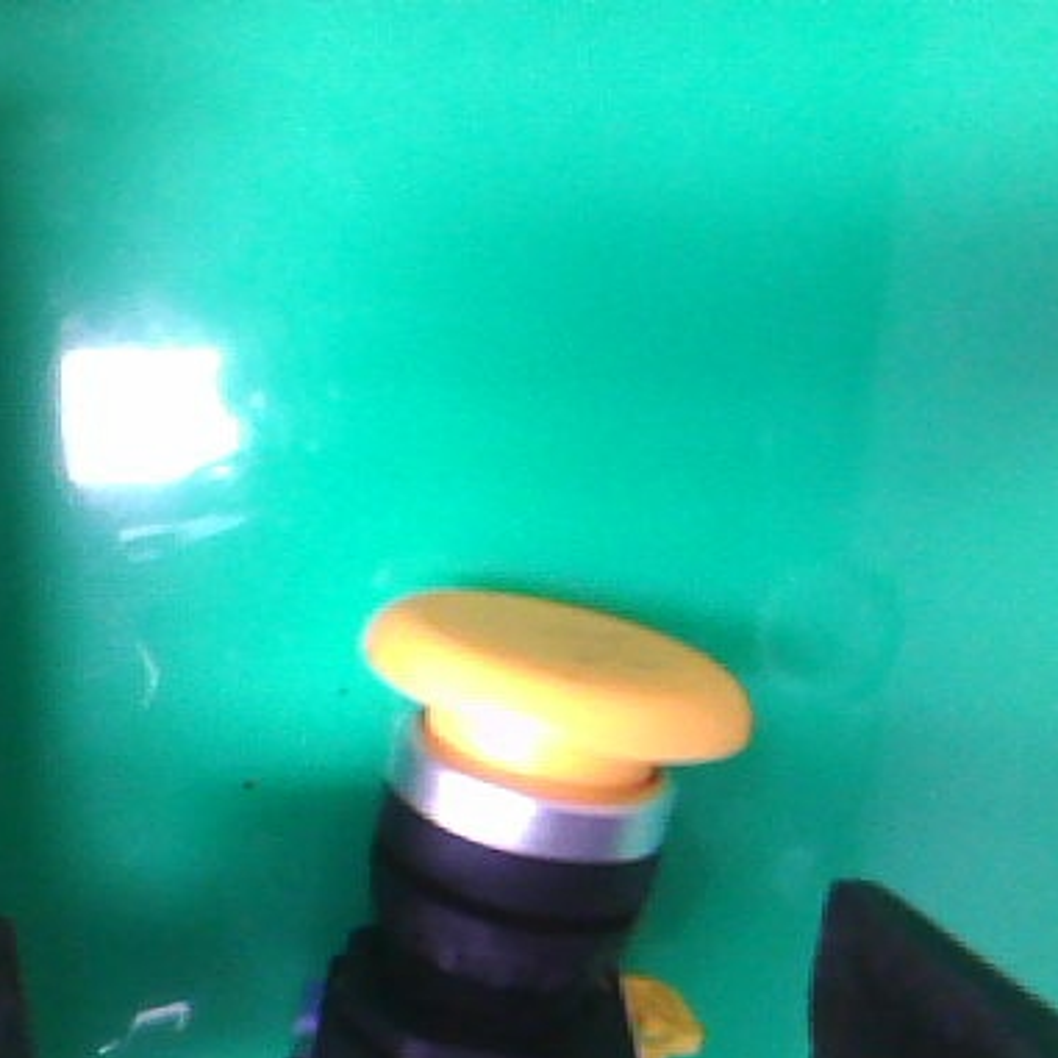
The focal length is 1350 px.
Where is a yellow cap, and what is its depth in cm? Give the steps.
Pixel: (548, 695)
Edge pixels: (368, 652), (742, 745)
Span in pixels = sqrt((742 - 368)**2 + (745 - 652)**2) = 385 px
True span ~ 3.6 cm
Depth = focal length * true span / span in pixels = 1350 * 3.6 / 385 = 12.6 cm
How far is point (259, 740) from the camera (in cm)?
14.3
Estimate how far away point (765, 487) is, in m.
0.141
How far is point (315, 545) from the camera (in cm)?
14.0
